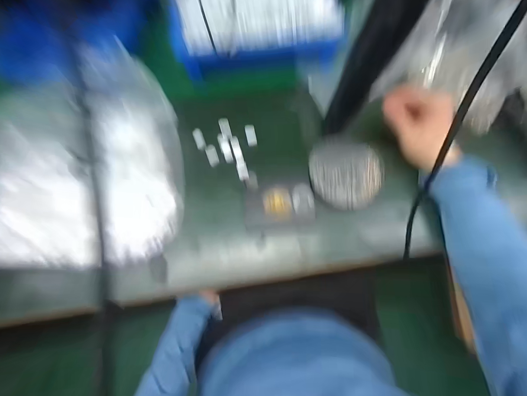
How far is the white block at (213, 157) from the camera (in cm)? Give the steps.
Opposite edges: (208, 145), (215, 166)
True size ≈ 3.9 cm
Apparent size = √((215 - 208)² + (166 - 145)²) = 22 px
Focal length ≈ 230 px
Distance from the camera = focal length · true size / apparent size = 230 · 3.9 / 22 = 40.8 cm
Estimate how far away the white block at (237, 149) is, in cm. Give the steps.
Opposite edges: (231, 136), (239, 166)
True size ≈ 5.3 cm
Apparent size = √((239 - 231)² + (166 - 136)²) = 31 px
Distance from the camera = focal length · true size / apparent size = 230 · 5.3 / 31 = 39.3 cm
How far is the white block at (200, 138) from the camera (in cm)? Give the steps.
Opposite edges: (195, 128), (203, 150)
True size ≈ 3.9 cm
Apparent size = √((203 - 195)² + (150 - 128)²) = 23 px
Distance from the camera = focal length · true size / apparent size = 230 · 3.9 / 23 = 39.0 cm
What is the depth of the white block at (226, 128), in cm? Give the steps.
Opposite edges: (222, 118), (228, 138)
True size ≈ 3.7 cm
Apparent size = √((228 - 222)² + (138 - 118)²) = 21 px
Distance from the camera = focal length · true size / apparent size = 230 · 3.7 / 21 = 40.5 cm
